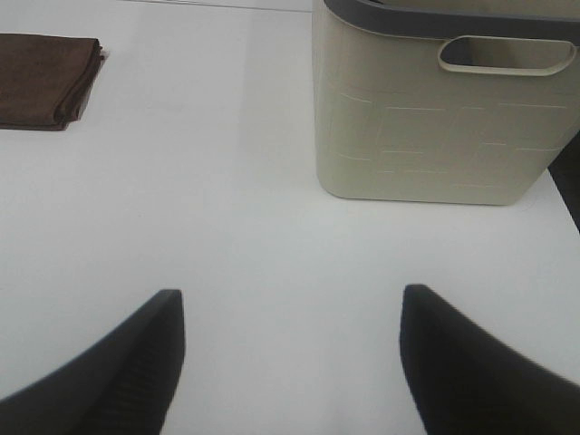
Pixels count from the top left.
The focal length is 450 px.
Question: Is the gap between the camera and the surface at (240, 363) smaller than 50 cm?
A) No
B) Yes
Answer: B)

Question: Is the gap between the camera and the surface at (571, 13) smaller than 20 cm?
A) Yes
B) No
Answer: B)

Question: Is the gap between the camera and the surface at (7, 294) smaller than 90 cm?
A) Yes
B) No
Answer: A)

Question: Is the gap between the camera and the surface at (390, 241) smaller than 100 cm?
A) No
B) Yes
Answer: B)

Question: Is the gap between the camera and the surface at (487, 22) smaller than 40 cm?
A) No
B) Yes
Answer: B)

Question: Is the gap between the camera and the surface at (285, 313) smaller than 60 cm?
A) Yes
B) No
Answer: A)

